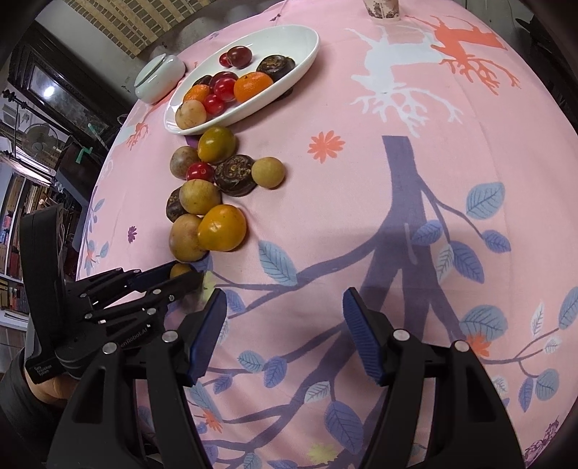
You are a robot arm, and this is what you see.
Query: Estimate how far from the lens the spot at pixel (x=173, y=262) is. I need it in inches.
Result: Maybe 7.9in.
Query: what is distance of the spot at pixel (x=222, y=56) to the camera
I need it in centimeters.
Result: Its depth is about 27.8cm.
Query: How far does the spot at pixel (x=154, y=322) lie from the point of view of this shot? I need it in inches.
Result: 4.6in from the camera.
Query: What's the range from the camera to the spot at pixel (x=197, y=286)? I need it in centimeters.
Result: The camera is 18.9cm from the spot at pixel (x=197, y=286).
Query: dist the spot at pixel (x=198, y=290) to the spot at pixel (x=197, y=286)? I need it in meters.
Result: Around 0.009m.
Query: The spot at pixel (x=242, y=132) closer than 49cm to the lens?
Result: yes
